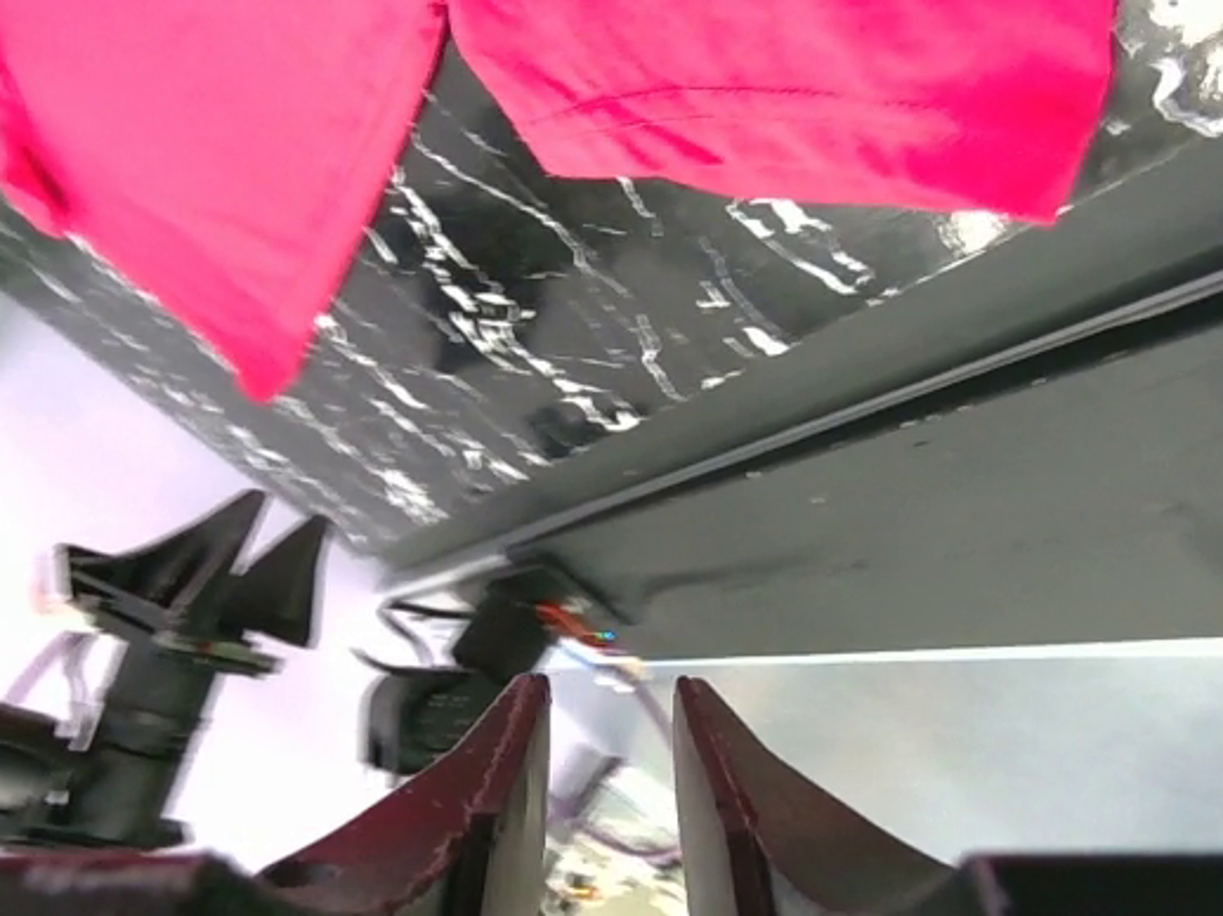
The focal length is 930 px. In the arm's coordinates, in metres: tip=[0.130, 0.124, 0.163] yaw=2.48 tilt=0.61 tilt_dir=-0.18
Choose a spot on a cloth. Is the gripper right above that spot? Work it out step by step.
Cloth: at (216, 138)
Going straight down, the gripper lands at: (965, 134)
Error right in the image ≈ -0.281 m
Error up in the image ≈ -0.120 m
Image right, in the arm's axes = (cos(yaw), sin(yaw)) = (cos(2.48), sin(2.48)) = (-0.789, 0.614)
Image up, in the arm's axes = (-sin(yaw), cos(yaw)) = (-0.614, -0.789)
Move = error right · image right + error up · image up = -0.281 · (-0.789, 0.614) + (-0.120) · (-0.614, -0.789) = (0.295, -0.078) m
Goal = tip + move = (0.130, 0.124) + (0.295, -0.078) = (0.425, 0.046) m
Distance to move = √(0.295² + (-0.078)²) = 0.305 m
Lined up (within 0.02 m)? 0.305 ≥ 0.02, so no
